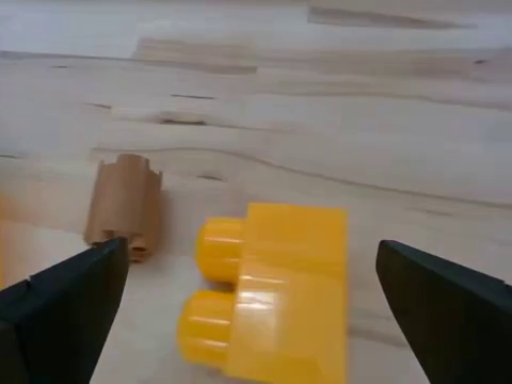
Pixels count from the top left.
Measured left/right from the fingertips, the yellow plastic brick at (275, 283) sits 0.3 inches to the right.
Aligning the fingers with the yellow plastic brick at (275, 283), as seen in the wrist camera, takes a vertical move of 0.7 inches down.
